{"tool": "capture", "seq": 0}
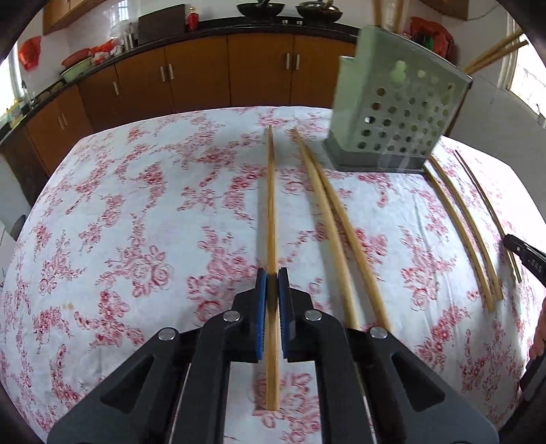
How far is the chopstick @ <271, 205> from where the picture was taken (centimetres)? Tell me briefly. 16.2 cm.
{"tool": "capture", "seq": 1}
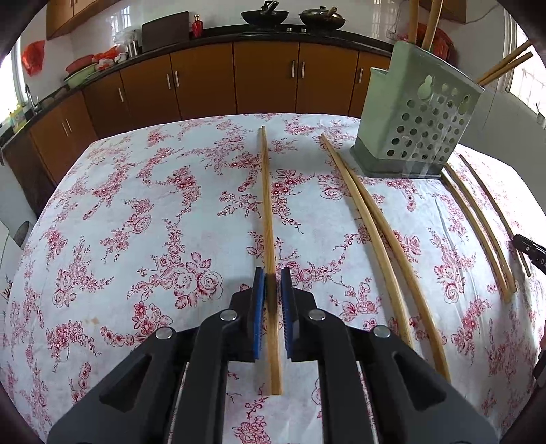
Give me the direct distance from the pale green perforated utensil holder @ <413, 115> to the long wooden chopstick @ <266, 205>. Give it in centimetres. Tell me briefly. 15.7 cm or so.
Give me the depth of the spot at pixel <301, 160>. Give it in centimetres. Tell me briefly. About 20.7 cm.
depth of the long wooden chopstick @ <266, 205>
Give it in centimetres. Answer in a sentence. Its depth is about 16.6 cm.
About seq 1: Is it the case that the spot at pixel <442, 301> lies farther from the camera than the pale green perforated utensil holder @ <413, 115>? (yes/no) No
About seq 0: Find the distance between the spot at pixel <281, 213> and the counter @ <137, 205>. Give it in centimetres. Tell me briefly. About 12.8 cm, straight-line.
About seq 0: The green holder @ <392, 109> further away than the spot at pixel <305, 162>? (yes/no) No
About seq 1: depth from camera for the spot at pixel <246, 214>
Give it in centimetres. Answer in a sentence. It's roughly 16.1 cm from the lens.
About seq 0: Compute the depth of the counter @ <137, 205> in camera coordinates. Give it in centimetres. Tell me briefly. Looks like 16.0 cm.
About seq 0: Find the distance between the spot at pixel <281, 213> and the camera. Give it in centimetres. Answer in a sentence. I'd say 16.0 cm.
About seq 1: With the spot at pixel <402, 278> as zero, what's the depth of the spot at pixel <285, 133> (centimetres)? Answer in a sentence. That's about 11.4 cm.
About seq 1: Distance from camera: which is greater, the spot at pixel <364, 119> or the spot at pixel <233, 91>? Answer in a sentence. That's the spot at pixel <233, 91>.
